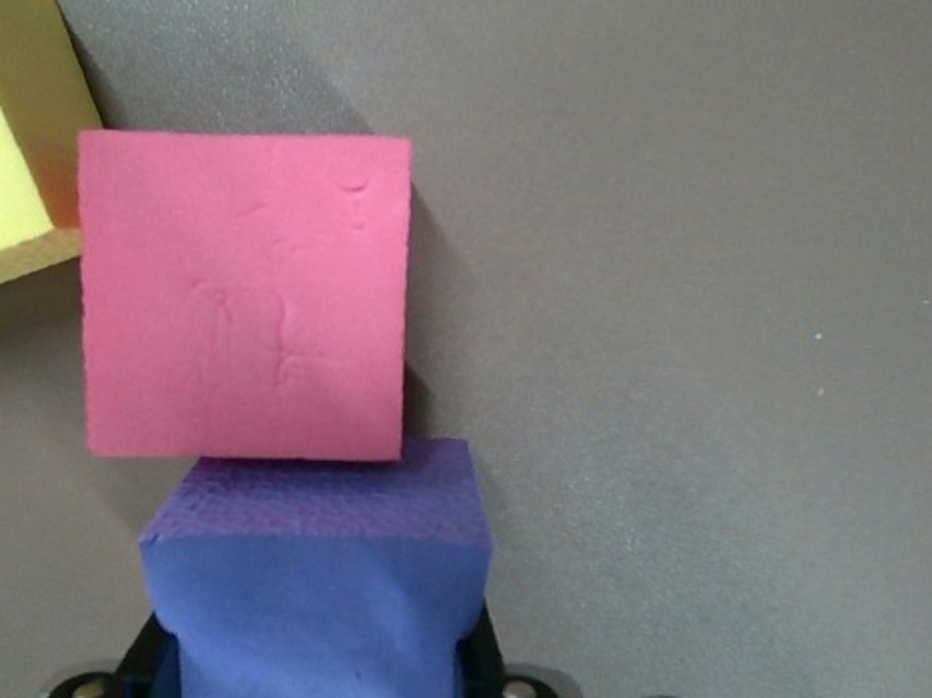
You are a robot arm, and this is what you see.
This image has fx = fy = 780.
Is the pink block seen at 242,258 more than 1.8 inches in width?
yes

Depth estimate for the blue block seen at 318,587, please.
5.2 inches

